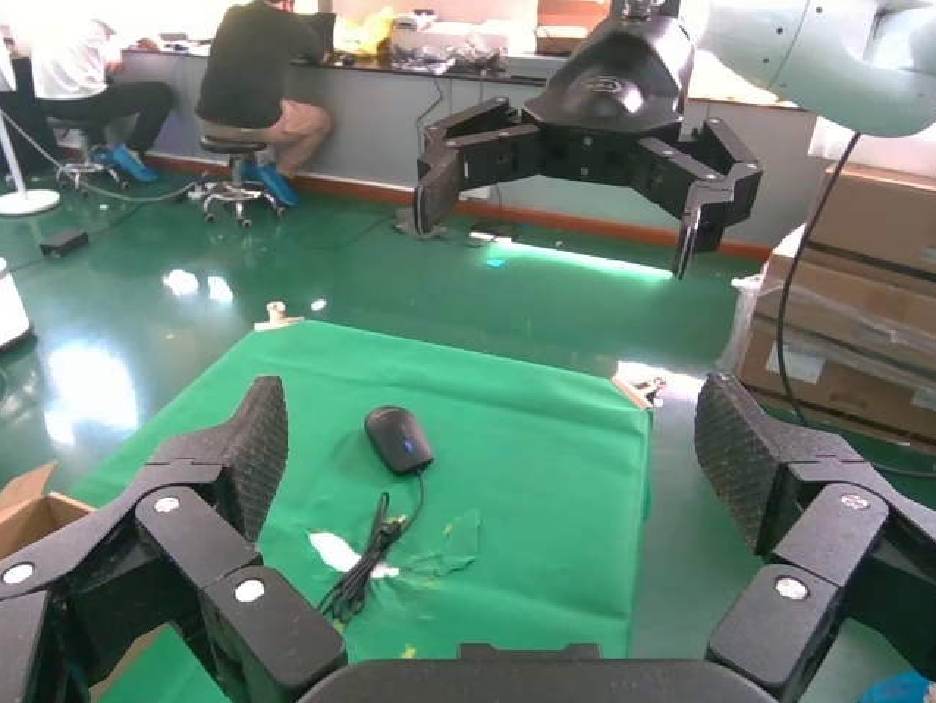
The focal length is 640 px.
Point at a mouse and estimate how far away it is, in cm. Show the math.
Pixel: (396, 438)
Edge pixels: (374, 451), (422, 427)
Apparent size = √((422 − 374)² + (451 − 427)²) = 54 px
Real size ≈ 6.1 cm
Depth = focal length × real size ÷ apparent size = 640 × 6.1 ÷ 54 = 72.3 cm
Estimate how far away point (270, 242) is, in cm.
319.8
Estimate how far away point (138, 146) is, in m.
4.022
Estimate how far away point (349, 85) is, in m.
3.373
